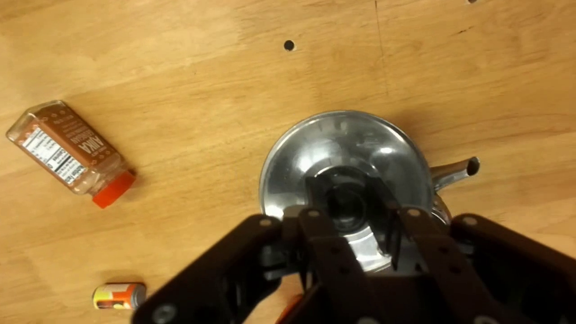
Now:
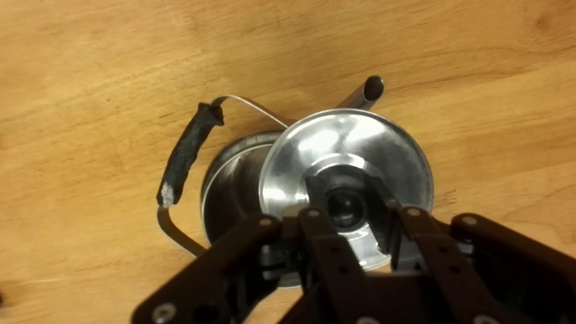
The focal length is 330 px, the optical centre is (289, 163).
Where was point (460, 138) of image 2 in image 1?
[515, 177]
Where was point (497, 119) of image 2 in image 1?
[545, 164]
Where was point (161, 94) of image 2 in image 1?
hidden
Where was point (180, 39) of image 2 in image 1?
[307, 104]
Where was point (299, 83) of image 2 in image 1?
hidden
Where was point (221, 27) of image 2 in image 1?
[341, 95]
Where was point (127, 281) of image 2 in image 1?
hidden
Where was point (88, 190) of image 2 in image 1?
[222, 211]
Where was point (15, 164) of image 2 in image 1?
[163, 193]
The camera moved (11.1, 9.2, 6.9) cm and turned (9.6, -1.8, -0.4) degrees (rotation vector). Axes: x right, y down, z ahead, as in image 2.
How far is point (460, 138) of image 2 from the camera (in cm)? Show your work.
Match in image 1: (515, 177)
Lens distortion: small
With the camera's turn undone = (515, 177) rotated by (-9.6, 1.8, 0.4) degrees = (536, 236)
Parallax in y = 236 - 138 = 98 px
Pixels from centre = 236 - 163 = 73 px
Depth = (focal length · move down - pixels from centre · move ahead) / parallax = (330 · 9.2 - 73 · 6.9) / 98 = (3036 - 503.7) / 98 = 2532.3 / 98 = 25.8 cm
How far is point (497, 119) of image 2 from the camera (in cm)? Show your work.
Match in image 1: (545, 164)
Lens distortion: small
With the camera's turn undone = (545, 164) rotated by (-9.6, 1.8, 0.4) degrees = (566, 223)
Parallax in y = 223 - 119 = 104 px
Pixels from centre = 223 - 163 = 60 px
Depth = (focal length · move down - pixels from centre · move ahead) / parallax = (330 · 9.2 - 60 · 6.9) / 104 = (3036 - 414) / 104 = 2622 / 104 = 25.2 cm
